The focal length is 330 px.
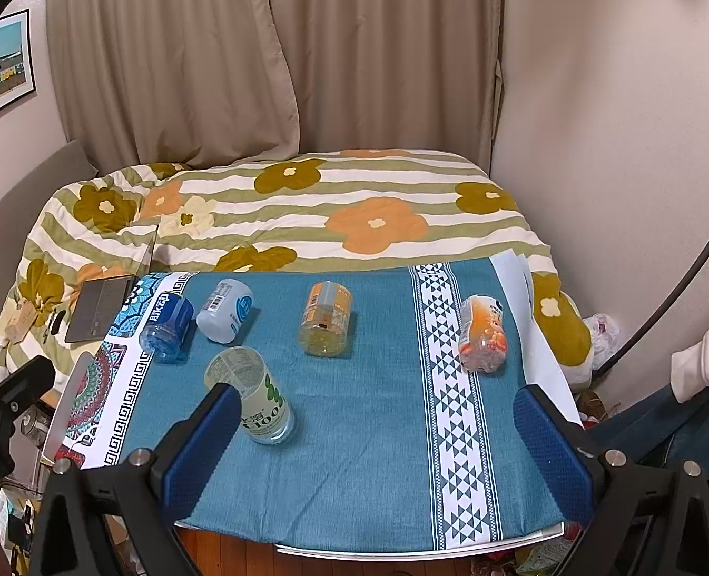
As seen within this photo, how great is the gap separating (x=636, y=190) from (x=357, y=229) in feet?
2.548

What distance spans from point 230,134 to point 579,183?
142.0 cm

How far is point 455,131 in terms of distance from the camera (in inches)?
54.20

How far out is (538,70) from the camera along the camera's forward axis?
82.1 centimetres

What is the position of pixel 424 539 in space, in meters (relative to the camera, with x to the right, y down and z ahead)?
(0.064, 0.245, 0.239)

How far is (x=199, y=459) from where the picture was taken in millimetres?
78

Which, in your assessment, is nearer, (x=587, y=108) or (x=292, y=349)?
(x=292, y=349)

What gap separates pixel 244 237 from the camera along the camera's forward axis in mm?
942

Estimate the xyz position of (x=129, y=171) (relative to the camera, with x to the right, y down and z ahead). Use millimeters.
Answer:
(-1117, -573, 1235)

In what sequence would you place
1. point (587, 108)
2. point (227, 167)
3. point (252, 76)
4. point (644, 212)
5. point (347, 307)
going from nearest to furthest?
point (347, 307), point (644, 212), point (587, 108), point (252, 76), point (227, 167)

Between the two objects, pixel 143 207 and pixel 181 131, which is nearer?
pixel 143 207

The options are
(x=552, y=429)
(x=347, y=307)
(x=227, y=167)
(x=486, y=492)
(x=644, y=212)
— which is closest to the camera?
(x=552, y=429)

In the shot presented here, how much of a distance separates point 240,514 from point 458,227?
85.7cm

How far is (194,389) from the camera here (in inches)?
14.82

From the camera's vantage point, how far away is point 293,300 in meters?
0.483

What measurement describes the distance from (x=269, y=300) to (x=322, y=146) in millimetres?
1174

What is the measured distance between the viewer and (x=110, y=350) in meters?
0.422

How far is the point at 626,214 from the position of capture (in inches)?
23.24

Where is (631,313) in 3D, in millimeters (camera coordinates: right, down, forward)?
(697, 59, 593)

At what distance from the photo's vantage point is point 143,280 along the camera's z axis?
1.763 ft

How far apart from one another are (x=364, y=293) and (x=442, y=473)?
11.05 inches

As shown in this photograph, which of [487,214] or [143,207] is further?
[143,207]

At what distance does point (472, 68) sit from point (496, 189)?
0.649 meters
